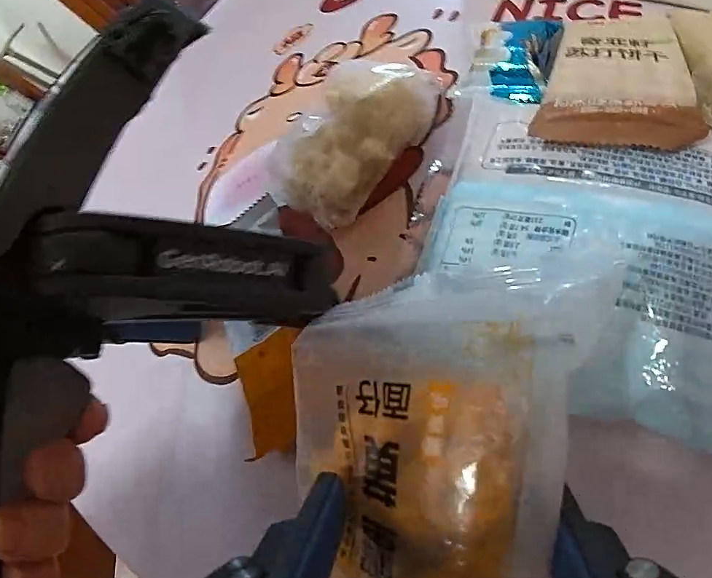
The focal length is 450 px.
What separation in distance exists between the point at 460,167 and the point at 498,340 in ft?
0.341

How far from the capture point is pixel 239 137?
308 mm

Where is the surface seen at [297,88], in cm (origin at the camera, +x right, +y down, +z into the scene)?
(-4.7, -14.5, 29.8)

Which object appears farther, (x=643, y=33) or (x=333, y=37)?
(x=333, y=37)

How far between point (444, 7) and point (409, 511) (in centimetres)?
30.9

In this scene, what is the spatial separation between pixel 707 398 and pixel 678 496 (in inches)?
1.59

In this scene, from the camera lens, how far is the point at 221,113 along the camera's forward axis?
0.345 meters

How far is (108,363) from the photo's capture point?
0.959 feet

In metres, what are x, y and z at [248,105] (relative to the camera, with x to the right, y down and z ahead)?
(-0.088, -0.145, 0.325)

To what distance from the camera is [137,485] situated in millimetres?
234

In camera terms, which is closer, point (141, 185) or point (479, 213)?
point (479, 213)

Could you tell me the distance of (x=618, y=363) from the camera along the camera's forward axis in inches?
4.24

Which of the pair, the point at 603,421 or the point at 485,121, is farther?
the point at 485,121

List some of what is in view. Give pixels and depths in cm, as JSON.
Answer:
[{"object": "brown cracker packet", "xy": [614, 78], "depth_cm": 13.9}]

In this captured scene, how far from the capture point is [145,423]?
0.246m

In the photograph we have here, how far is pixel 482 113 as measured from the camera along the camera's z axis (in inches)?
7.11

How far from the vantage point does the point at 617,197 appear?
0.123m
